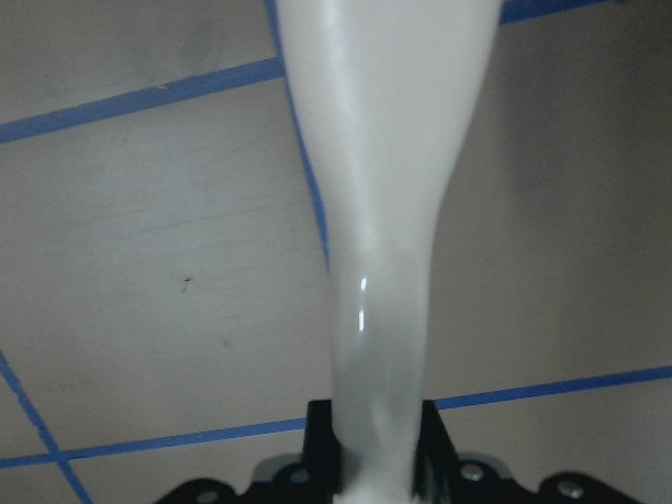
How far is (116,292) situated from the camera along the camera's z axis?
12.74 inches

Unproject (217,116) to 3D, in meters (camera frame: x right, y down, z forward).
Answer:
(-0.063, -0.072, 0.270)

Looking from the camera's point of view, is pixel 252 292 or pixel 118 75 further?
pixel 252 292

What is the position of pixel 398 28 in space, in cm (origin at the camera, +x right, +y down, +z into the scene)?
(1.3, -4.7, 10.5)

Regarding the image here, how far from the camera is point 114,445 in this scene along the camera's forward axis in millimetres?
387

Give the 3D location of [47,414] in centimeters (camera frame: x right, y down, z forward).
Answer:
(-21.2, 12.0, 37.5)

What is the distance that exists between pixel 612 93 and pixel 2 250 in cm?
36.0

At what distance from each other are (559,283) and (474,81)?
22.5cm

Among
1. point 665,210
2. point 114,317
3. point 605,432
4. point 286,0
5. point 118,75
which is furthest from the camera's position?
point 605,432

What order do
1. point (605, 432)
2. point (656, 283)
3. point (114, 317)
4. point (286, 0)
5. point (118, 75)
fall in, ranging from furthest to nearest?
1. point (605, 432)
2. point (114, 317)
3. point (656, 283)
4. point (118, 75)
5. point (286, 0)

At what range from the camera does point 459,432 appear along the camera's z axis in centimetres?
36.6

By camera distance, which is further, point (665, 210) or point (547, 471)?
point (547, 471)

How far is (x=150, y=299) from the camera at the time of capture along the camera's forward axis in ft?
1.065

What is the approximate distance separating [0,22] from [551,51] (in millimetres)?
276

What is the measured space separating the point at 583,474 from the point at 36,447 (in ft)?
1.355

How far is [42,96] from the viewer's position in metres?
0.268

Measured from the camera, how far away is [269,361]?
344mm

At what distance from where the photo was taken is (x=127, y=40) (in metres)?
0.254

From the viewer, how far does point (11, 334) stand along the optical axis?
0.342 metres

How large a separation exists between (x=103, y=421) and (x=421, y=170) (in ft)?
1.150

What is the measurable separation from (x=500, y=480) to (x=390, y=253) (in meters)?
0.056

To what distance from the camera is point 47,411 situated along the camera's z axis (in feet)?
1.226

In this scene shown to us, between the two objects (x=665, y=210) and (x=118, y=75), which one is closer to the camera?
(x=118, y=75)
